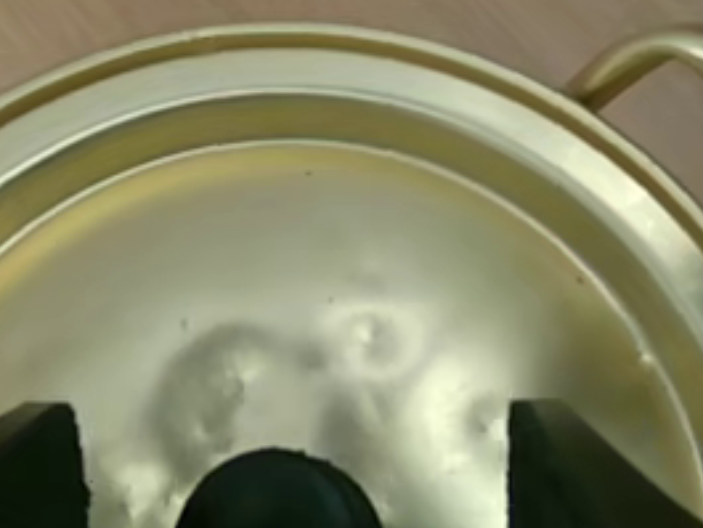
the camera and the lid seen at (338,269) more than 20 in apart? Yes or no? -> No
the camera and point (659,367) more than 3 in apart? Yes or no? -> Yes
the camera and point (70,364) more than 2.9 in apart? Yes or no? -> Yes
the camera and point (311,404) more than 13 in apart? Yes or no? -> No
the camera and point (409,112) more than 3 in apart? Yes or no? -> Yes
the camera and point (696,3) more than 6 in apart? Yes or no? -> Yes
